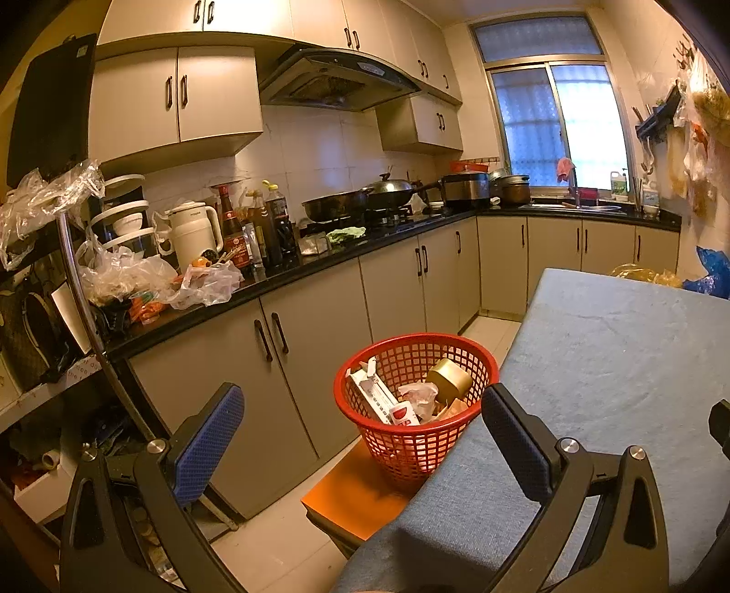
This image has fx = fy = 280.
(1) How far back from the lens is the red basket at pixel 413,438? (in mm) Leave out the unit.
Solution: 266
(2) Distance of the orange stool at pixel 351,497 from the lens? (in mm) Leave out the unit.
Solution: 346
(3) Which object has the greater depth, the spot at pixel 221,211 or the spot at pixel 457,330?
Solution: spot at pixel 457,330
(4) Which lies at a shorter distance from the camera: the spot at pixel 367,217 or the spot at pixel 524,372?
Solution: spot at pixel 524,372
(5) Estimate the real-world distance between the red basket at pixel 413,438 and the orange stool at pixel 351,497. (in mm) Leave out the unit.
Solution: 181
(6) Range to the spot at pixel 353,489? (in mm) Leave out the unit.
Solution: 358
(7) distance camera the spot at pixel 330,479
(in mm) Leave out the unit.
Solution: 384
(8) Find the depth of the spot at pixel 197,311. (in mm) Leave out the unit.
Solution: 585
